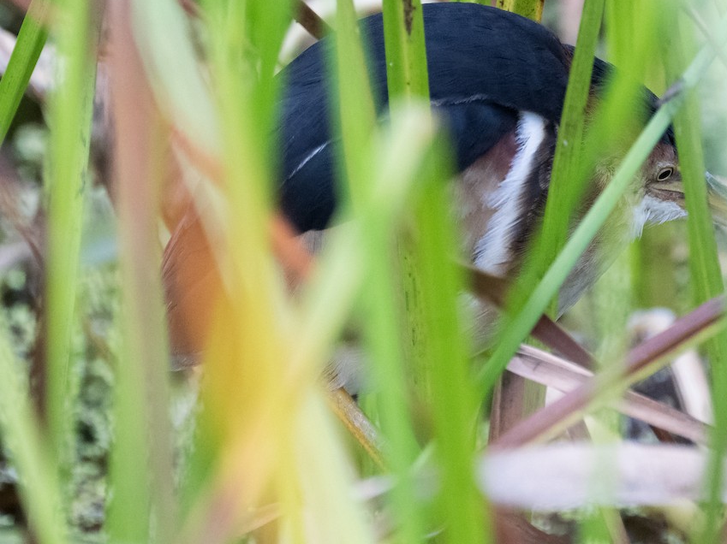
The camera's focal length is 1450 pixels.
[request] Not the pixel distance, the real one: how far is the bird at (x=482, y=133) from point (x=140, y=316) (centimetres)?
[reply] 31.3
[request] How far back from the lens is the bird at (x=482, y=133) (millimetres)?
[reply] 709
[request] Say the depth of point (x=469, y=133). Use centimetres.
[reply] 70.4
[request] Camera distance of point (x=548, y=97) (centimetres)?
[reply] 75.8
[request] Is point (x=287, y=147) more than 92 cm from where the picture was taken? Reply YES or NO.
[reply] NO
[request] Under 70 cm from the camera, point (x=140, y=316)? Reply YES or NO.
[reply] YES
